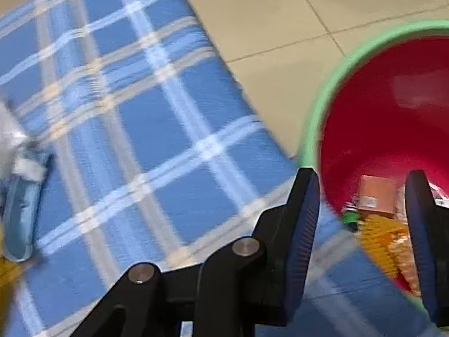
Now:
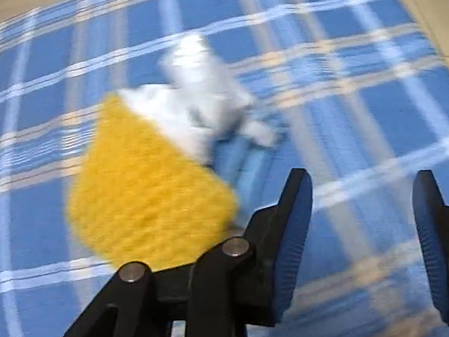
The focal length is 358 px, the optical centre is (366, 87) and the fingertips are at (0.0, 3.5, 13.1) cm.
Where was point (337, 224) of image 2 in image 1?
[94, 250]
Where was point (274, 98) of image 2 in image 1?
[48, 130]
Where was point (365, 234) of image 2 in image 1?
[115, 257]
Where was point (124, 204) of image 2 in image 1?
out of view
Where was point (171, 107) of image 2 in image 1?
out of view
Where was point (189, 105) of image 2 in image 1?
out of view
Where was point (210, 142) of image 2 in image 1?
out of view
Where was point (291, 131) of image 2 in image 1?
[58, 161]
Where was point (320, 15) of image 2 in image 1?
[98, 33]
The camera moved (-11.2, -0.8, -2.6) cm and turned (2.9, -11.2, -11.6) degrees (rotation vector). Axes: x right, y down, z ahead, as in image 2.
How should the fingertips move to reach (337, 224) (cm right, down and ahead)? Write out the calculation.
In image 1: (94, 250)
Lens distortion: too large to triangulate
Estimated depth ~ 17.8 cm
Right of the camera ~ -1.5 cm
Down from the camera ~ 7.2 cm
From the fingertips = (right, down, depth) - fingertips = (-1.5, 7.2, 17.8) - (0.0, 3.5, 13.1) = (-1.5, 3.7, 4.7) cm
If I closed now, would that point be between the fingertips? no
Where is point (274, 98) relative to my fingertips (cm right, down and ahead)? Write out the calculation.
In image 1: (48, 130)
Lens distortion: too large to triangulate
Estimated depth ~ 22.2 cm
Right of the camera ~ -5.9 cm
Down from the camera ~ 0.7 cm
From the fingertips = (right, down, depth) - fingertips = (-5.9, 0.7, 22.2) - (0.0, 3.5, 13.1) = (-5.9, -2.8, 9.1) cm
If I closed now, would that point be between the fingertips? no
